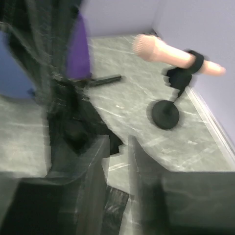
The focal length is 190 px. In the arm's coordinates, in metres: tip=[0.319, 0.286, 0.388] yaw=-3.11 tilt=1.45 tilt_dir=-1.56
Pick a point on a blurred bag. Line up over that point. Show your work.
Blurred bag: at (70, 123)
Spot straight below the gripper: (94, 206)
Error right in the image ≈ -0.041 m
Error up in the image ≈ 0.022 m
Image right, in the arm's axes = (cos(yaw), sin(yaw)) = (cos(-3.11), sin(-3.11)) = (-1.000, -0.032)
Image up, in the arm's axes = (-sin(yaw), cos(yaw)) = (0.032, -1.000)
Move = error right * image right + error up * image up = -0.041 * (-1.000, -0.032) + 0.022 * (0.032, -1.000) = (0.042, -0.021) m
New position = tip + move = (0.319, 0.286) + (0.042, -0.021) = (0.361, 0.265) m
Length of the move = sqrt(0.042^2 + (-0.021)^2) = 0.047 m
Lined up to begin with (within 0.02 m)? 0.047 >= 0.02, so no
